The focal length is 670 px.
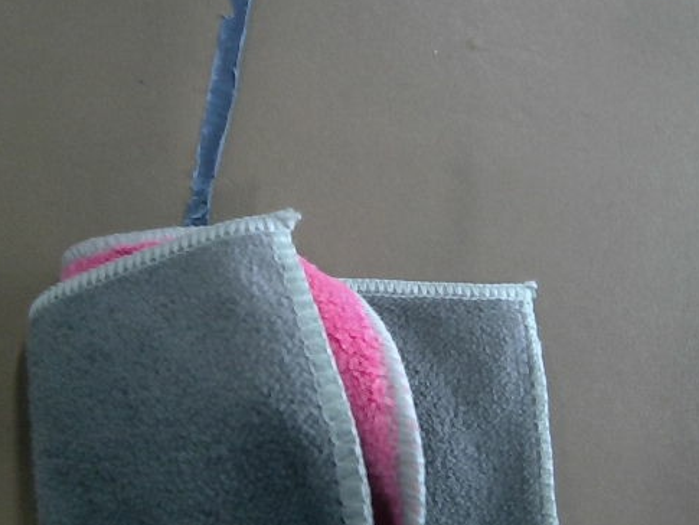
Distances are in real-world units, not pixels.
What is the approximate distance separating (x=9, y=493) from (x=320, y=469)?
0.097 meters

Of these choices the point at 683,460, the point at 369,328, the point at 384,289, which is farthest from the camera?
the point at 683,460

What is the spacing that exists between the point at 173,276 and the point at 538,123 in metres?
0.133

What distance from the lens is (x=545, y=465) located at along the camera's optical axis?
0.624 feet

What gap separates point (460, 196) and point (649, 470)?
108mm

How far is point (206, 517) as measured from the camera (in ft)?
0.536

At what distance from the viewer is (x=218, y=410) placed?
0.165 meters

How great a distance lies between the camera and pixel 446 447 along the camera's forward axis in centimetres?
18.6

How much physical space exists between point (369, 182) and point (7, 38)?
0.124 meters

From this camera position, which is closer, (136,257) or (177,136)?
(136,257)

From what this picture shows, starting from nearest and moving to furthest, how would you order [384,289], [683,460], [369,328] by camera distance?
[369,328]
[384,289]
[683,460]

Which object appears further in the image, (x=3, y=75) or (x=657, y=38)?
(x=657, y=38)

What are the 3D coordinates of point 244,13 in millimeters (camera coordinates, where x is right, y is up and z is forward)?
(-35, 83, 223)

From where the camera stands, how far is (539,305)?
0.221 meters

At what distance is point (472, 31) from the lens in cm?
23.1

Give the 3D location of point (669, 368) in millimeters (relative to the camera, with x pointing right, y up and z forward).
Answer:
(106, -35, 222)

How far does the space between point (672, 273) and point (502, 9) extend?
10.9cm

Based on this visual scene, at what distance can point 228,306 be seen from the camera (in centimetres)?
16.9

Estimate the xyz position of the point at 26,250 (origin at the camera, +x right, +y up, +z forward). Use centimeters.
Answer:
(-9.8, 0.4, 20.5)

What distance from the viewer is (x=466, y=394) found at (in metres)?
0.190

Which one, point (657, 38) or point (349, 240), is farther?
point (657, 38)

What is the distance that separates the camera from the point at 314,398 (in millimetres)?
161

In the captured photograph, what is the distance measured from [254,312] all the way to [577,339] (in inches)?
4.43
